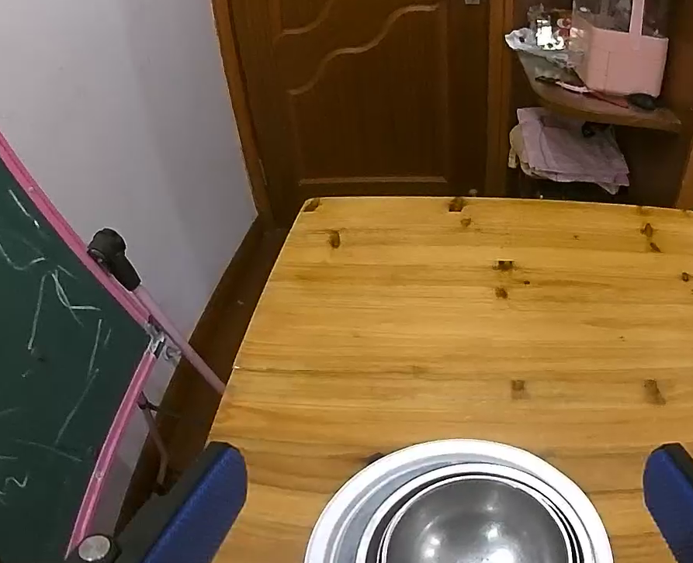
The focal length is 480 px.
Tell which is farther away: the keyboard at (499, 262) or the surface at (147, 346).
Not found.

